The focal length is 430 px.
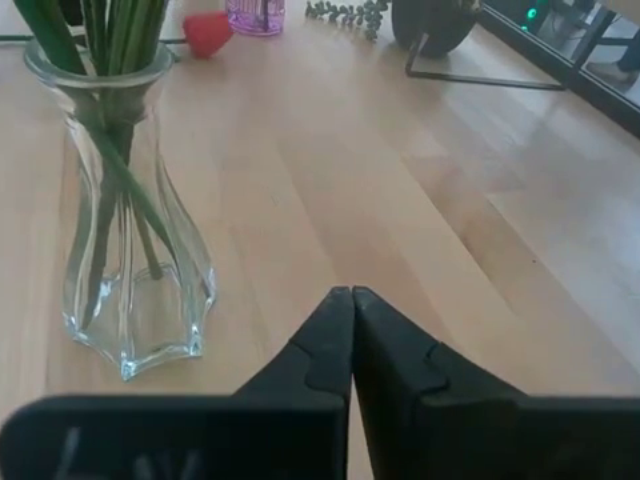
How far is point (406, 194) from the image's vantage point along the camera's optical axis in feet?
1.000

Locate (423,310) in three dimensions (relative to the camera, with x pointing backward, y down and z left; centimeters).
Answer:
(-23.5, 3.8, -5.5)

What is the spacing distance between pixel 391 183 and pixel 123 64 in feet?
0.741

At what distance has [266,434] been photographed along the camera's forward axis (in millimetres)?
34

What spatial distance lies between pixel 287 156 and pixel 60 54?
0.209 m

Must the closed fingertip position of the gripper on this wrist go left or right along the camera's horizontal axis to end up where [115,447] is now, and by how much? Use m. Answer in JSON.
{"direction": "left", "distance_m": 0.025}

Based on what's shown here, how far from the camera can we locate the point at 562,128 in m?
0.426

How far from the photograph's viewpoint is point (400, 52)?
48.9 centimetres

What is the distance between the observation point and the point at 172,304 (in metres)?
0.202

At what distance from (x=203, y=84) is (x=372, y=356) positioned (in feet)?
1.104

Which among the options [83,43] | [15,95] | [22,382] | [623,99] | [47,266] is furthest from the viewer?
[623,99]

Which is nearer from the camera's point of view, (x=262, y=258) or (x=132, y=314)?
(x=132, y=314)

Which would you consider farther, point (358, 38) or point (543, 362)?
point (358, 38)

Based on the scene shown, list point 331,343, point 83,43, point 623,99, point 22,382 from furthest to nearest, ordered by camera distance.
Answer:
point 623,99 > point 22,382 > point 83,43 > point 331,343

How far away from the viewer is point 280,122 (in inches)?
13.47

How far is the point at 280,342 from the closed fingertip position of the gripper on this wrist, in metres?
0.103

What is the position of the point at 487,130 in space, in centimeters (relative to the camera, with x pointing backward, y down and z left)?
(-39.7, -10.1, -15.3)

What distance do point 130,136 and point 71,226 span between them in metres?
0.132

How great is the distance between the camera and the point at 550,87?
0.496 metres

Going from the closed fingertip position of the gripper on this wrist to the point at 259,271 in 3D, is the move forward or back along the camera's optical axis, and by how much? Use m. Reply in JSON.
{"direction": "forward", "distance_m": 0.122}

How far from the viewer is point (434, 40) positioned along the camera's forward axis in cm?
47.2

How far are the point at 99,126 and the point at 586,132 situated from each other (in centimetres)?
45.5

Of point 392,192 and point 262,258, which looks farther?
point 392,192

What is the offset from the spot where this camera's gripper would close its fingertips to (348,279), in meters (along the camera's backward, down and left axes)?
(-0.130, 0.004, -0.007)

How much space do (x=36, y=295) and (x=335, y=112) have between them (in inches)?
10.28

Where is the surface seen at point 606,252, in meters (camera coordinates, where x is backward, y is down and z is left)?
(-0.300, 0.009, -0.197)

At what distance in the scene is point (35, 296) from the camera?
196mm
